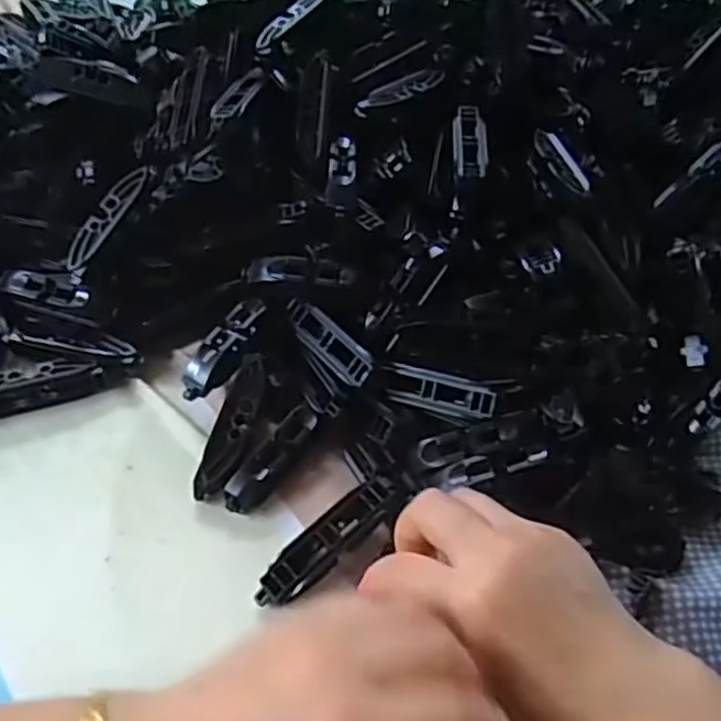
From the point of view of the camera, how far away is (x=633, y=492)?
1.143 feet

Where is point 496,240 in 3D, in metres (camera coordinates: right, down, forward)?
(0.080, -0.071, 0.414)

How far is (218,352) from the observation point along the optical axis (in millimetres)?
375

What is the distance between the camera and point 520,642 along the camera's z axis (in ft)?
0.84

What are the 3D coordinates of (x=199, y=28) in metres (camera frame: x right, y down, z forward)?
(-0.103, -0.213, 0.448)

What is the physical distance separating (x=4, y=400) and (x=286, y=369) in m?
0.15

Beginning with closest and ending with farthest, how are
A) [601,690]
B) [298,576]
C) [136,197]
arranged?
[601,690] < [298,576] < [136,197]

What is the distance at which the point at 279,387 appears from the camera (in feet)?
1.26

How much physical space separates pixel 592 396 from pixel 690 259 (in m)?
0.12

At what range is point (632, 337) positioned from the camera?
38.6 cm

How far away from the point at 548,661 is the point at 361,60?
0.36 m

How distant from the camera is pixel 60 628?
305mm

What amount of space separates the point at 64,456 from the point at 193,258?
132 mm

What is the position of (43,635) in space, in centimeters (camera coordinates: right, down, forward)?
(-13.7, 11.9, 30.3)

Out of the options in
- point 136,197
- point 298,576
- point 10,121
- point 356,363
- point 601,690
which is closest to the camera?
point 601,690

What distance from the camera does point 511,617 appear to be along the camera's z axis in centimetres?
25.9

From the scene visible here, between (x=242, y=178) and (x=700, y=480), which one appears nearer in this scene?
(x=700, y=480)

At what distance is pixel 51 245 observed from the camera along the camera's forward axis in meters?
0.43

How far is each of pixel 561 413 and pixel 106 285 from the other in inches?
10.30

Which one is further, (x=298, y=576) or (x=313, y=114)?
(x=313, y=114)

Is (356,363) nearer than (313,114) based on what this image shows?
Yes

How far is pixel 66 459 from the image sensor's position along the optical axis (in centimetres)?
36.6

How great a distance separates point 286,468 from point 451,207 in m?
0.18
